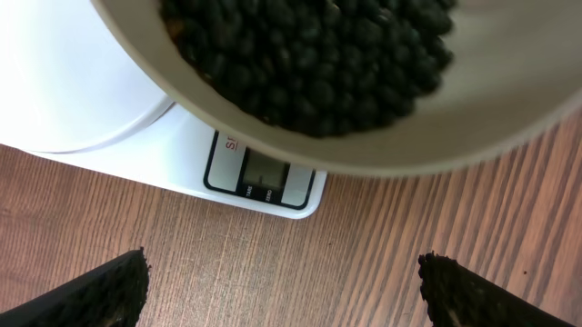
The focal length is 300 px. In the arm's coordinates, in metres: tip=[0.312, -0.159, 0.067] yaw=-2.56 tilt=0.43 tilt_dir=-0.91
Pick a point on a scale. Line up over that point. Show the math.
Scale: pixel (89, 116)
Where the gripper would land: (294, 218)
Gap right in the image ≈ -0.096 m
Gap up in the image ≈ 0.054 m
Image right, in the arm's axes = (cos(yaw), sin(yaw)) = (cos(-2.56), sin(-2.56)) = (-0.836, -0.549)
Image up, in the arm's axes = (-sin(yaw), cos(yaw)) = (0.549, -0.836)
Move = gap right × image right + gap up × image up = -0.096 × (-0.836, -0.549) + 0.054 × (0.549, -0.836) = (0.110, 0.008) m
Goal = tip + move = (0.312, -0.159) + (0.110, 0.008) = (0.422, -0.151) m
Length of the move = √(0.110² + 0.008²) = 0.110 m
Lined up before moving (within 0.02 m)? 0.110 ≥ 0.02, so no
